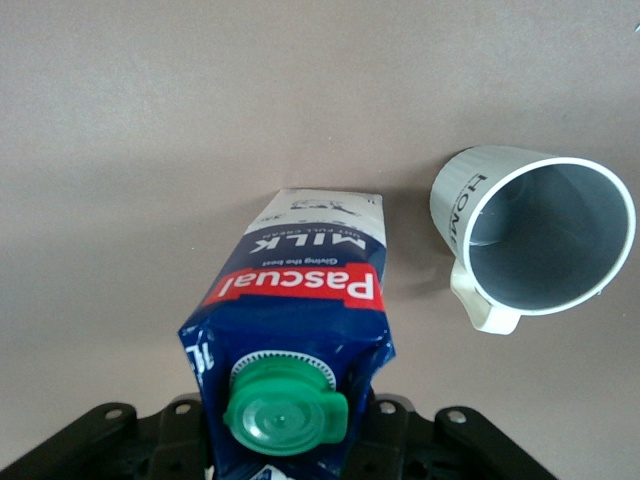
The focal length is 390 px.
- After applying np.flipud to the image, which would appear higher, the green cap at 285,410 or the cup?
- The green cap
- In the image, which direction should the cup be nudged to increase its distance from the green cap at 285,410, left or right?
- Right
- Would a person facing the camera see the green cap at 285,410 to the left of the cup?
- No
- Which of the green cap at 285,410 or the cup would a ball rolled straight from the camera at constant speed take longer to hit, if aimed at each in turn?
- The cup
